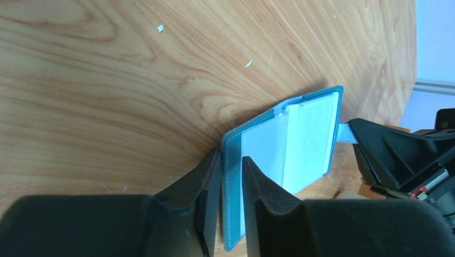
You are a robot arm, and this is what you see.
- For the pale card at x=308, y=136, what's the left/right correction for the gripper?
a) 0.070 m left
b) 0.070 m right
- b) 0.070 m right
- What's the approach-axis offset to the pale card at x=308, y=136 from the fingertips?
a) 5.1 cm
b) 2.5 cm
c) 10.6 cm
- a) 5.1 cm
